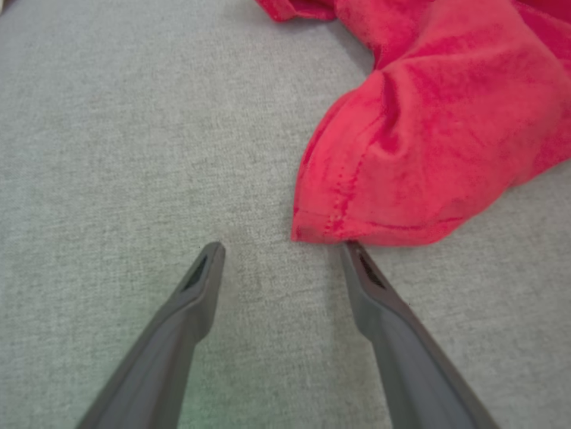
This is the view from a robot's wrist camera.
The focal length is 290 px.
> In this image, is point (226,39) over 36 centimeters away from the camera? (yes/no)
no
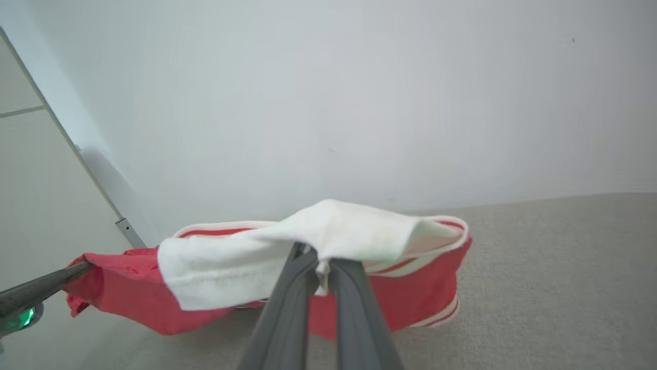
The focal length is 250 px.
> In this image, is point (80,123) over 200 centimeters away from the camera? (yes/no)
no
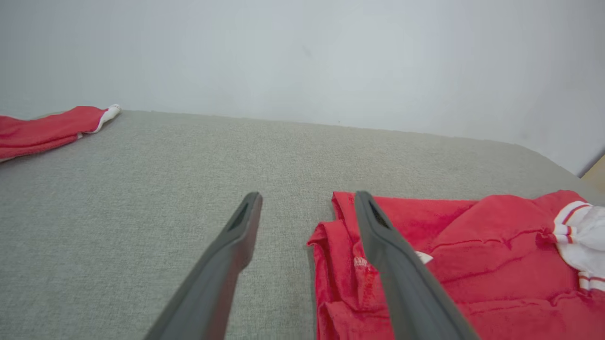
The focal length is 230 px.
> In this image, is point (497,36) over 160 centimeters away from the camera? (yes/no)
no
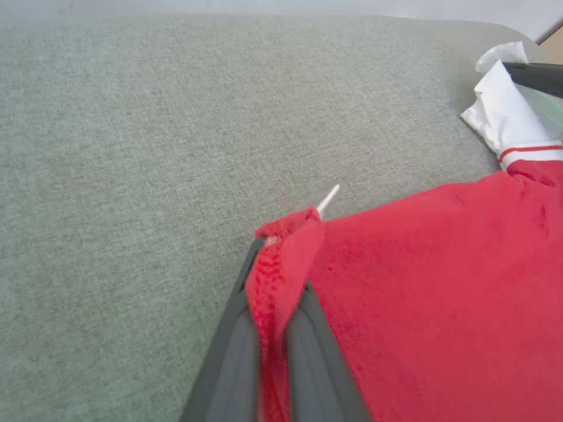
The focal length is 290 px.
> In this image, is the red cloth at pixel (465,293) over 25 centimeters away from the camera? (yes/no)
no
